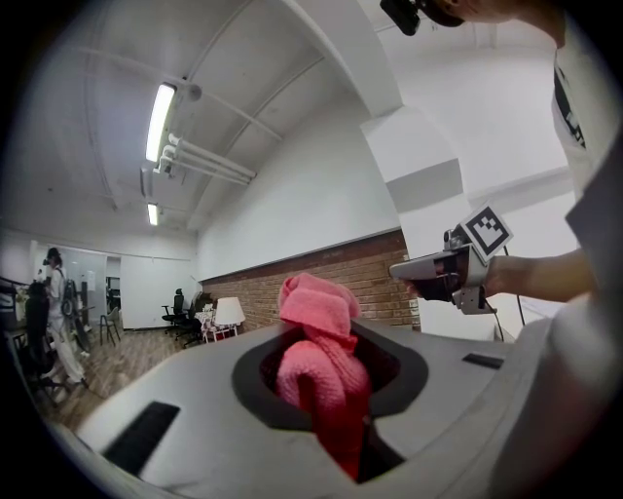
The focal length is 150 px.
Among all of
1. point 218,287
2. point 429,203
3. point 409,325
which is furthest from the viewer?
point 218,287

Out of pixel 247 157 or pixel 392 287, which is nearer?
pixel 392 287

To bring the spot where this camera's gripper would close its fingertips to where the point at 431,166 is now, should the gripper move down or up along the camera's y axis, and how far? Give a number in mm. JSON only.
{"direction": "up", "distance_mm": 451}

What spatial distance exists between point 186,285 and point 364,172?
509.8 cm

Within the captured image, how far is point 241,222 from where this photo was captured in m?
2.01

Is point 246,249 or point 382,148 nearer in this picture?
point 382,148

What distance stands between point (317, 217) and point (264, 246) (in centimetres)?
77.1

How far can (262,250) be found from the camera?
5.323 feet

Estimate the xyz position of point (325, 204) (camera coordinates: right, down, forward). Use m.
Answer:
(0.050, -0.339, 1.170)

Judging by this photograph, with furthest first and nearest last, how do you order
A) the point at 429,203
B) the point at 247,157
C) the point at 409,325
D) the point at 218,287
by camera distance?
the point at 218,287, the point at 247,157, the point at 409,325, the point at 429,203

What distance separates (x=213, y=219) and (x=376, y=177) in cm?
349.4

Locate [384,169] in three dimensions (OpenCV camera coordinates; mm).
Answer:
(359, -420, 712)

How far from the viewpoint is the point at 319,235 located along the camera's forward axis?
3.860 ft

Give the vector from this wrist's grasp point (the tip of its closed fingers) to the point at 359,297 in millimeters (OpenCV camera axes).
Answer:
(301, 348, 960)

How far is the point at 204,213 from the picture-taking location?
312.5 cm

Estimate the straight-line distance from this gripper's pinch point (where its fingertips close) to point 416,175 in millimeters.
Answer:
829

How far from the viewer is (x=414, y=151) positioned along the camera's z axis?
62.1cm

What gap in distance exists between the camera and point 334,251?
124.2 cm

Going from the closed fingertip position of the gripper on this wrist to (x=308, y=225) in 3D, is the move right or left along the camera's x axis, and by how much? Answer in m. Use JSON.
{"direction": "left", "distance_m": 0.106}

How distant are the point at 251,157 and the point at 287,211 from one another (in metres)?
1.35

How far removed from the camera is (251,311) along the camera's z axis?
1896 millimetres

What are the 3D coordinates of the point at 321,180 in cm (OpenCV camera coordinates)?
(2.0, -56.9, 122.0)

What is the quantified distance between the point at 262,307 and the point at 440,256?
6.525 ft

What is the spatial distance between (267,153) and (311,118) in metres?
0.83

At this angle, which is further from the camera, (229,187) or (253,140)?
(229,187)

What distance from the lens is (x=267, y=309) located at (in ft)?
5.53

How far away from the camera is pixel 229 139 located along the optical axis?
167.3 centimetres
